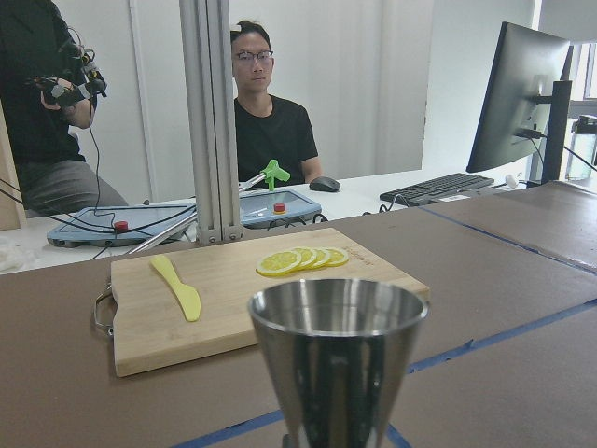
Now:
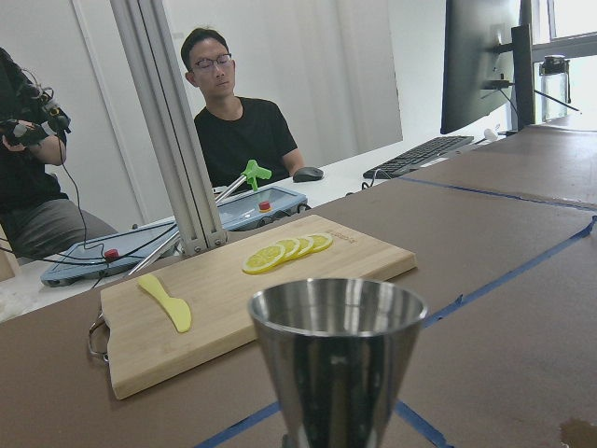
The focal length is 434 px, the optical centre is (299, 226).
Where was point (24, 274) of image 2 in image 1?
[30, 228]
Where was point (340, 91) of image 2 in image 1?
[368, 108]
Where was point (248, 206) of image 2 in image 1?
[261, 205]
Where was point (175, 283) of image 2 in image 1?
[188, 269]
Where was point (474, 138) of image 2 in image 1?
[494, 181]
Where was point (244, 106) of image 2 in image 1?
[274, 105]
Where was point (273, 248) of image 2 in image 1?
[290, 254]
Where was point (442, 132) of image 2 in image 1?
[468, 169]
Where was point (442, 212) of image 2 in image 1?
[459, 251]
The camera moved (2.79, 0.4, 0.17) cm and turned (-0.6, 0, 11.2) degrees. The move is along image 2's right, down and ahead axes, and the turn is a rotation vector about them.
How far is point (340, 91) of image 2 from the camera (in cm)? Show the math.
Match in image 1: (368, 108)
Lens distortion: small
Without the rotation = (368, 108) rotated by (0.6, 0, -11.2) degrees = (343, 92)
Disparity in x = 343 − 340 = 3 px, too small to triangulate
Depth by eye ≈ 270.3 cm
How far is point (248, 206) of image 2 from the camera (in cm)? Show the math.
Match in image 1: (261, 205)
Lens distortion: small
Without the rotation = (261, 205) rotated by (0.6, 0, -11.2) degrees = (257, 208)
Disparity in x = 257 − 248 = 9 px, too small to triangulate
Depth by eye ≈ 115.0 cm
